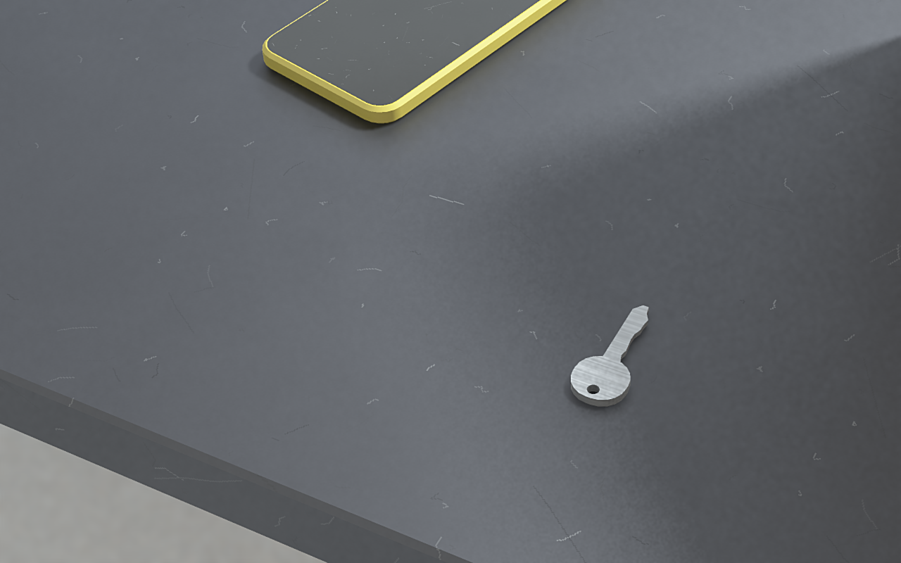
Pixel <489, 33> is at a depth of 0.64 metres.
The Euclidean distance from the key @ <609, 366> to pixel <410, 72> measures 0.16 metres.
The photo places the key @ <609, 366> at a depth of 0.51 metres.
